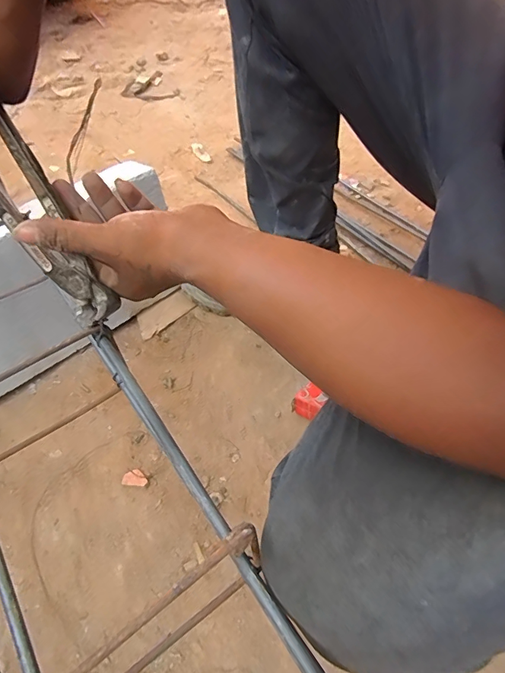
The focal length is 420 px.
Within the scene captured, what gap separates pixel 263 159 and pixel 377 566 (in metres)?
0.453

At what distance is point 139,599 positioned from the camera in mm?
421

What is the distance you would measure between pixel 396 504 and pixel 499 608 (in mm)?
59

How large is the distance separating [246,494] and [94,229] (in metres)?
0.350

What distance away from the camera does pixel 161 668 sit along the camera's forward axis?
383 millimetres

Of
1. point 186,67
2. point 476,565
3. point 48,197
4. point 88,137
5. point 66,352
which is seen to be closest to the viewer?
point 476,565

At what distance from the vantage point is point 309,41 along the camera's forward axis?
1.420 ft

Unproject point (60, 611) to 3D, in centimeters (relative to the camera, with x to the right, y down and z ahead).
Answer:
(-20.1, 28.8, 41.9)

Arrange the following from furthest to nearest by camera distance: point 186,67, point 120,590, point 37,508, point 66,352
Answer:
point 186,67, point 66,352, point 37,508, point 120,590

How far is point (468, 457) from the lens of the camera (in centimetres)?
16.2

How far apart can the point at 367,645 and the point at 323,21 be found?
1.645ft

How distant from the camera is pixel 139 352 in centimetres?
66.7

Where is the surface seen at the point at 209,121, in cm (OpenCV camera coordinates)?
(-12.7, -62.6, 128.0)

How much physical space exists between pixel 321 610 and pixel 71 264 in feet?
0.882

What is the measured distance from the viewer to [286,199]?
53.6 centimetres

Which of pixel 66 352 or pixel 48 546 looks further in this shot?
pixel 66 352

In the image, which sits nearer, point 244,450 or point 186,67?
point 244,450

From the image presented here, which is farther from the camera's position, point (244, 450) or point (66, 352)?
point (66, 352)

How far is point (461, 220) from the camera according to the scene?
30.1 cm

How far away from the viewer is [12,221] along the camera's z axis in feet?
0.993

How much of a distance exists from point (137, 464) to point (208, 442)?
0.094 metres

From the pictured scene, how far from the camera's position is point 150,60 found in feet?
5.573

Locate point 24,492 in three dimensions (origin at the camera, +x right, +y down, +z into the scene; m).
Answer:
(-0.285, 0.195, 0.508)
